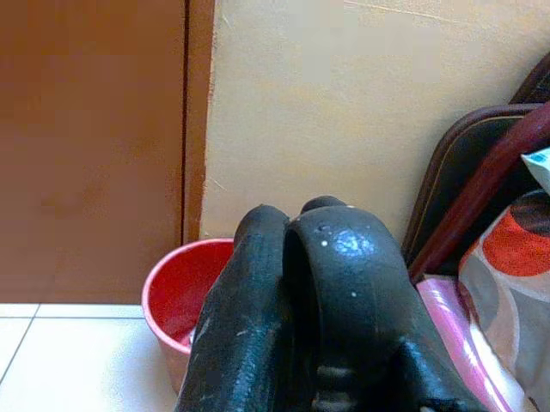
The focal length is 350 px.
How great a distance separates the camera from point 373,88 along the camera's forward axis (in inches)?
22.66

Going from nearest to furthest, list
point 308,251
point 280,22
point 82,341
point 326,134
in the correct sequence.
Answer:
1. point 308,251
2. point 280,22
3. point 326,134
4. point 82,341

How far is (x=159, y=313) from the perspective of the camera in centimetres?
64.7

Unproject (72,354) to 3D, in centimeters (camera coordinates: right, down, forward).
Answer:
(-44.2, 33.5, 75.4)

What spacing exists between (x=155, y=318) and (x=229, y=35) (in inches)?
18.91

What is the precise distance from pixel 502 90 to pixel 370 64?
24.8 cm

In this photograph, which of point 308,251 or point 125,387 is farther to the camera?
point 125,387

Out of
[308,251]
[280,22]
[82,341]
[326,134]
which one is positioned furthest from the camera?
[82,341]

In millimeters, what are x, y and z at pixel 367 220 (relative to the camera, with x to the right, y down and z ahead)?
(18, 4, 66)

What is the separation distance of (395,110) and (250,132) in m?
0.255

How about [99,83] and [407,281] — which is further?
[99,83]

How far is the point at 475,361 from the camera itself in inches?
21.19

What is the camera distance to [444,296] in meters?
0.625

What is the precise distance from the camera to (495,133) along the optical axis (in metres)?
0.587

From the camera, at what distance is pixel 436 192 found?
64.7cm

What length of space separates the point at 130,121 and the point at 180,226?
23.8 centimetres

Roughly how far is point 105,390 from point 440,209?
763mm

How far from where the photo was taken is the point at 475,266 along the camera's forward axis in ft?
1.966

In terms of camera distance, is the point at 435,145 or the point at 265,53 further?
the point at 435,145

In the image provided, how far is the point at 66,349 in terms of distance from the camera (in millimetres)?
760

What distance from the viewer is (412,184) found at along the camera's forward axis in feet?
2.315

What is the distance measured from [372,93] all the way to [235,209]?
34.0 cm

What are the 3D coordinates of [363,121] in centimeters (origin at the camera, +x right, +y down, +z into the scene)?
(15.3, -14.0, 60.9)
